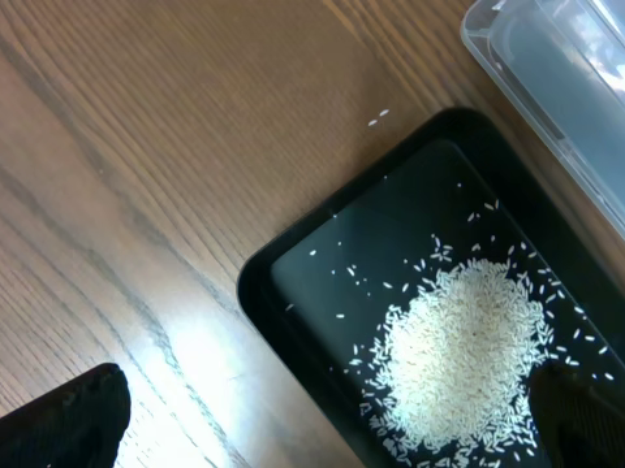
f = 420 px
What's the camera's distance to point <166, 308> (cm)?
~28.6 centimeters
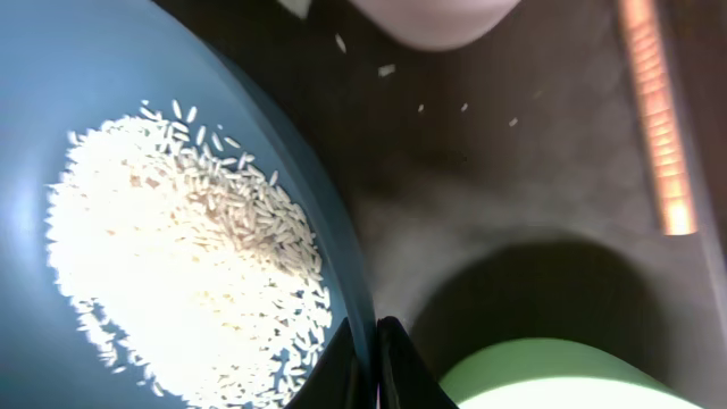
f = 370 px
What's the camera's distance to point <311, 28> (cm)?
~14.7 centimeters
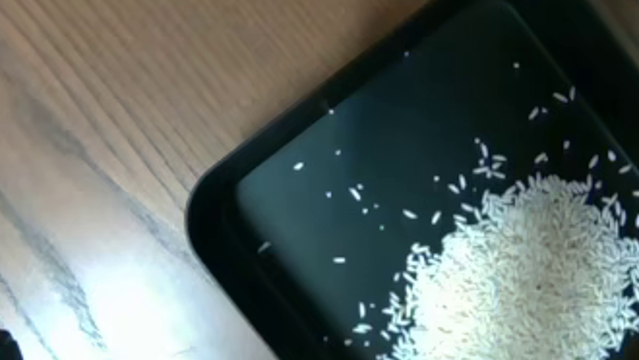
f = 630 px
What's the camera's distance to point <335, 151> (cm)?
~28.7 centimeters
